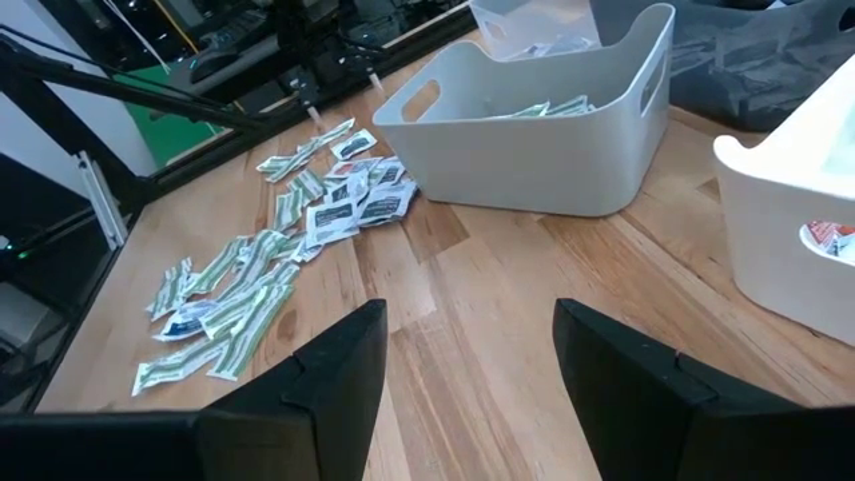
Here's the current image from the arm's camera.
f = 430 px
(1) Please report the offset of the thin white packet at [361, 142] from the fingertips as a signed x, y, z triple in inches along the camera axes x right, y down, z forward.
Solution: (-3.9, -5.5, 16.3)
